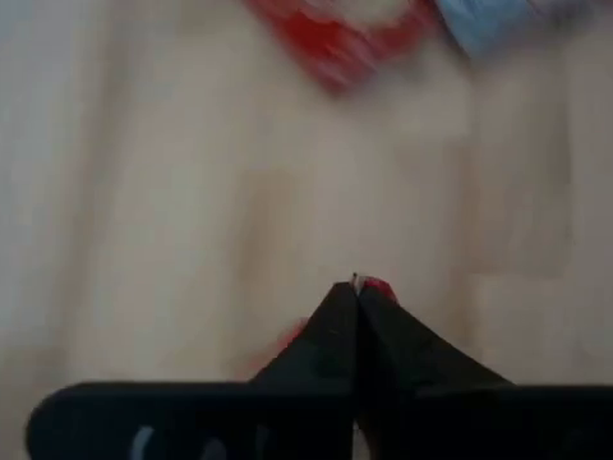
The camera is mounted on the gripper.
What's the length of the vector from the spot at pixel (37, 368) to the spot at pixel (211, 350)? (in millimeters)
127
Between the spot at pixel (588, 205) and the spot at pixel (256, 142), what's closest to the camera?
spot at pixel (588, 205)
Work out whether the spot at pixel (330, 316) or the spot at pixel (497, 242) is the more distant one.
spot at pixel (497, 242)
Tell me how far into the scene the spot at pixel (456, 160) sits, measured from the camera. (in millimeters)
226
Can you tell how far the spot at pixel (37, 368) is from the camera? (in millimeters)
275
